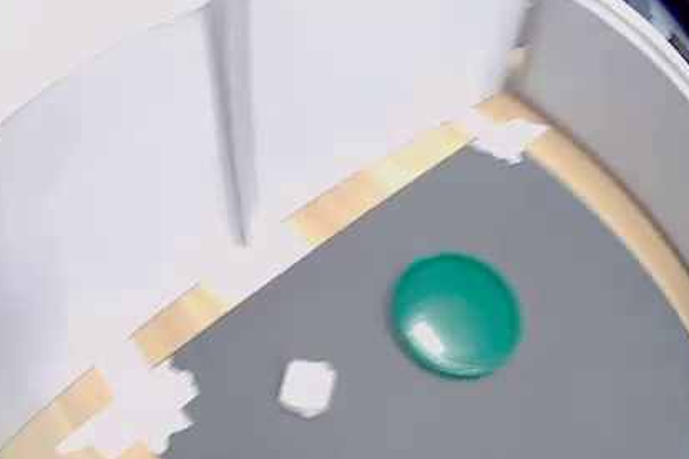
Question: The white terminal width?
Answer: 28 mm.

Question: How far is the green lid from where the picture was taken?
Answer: 281 mm.

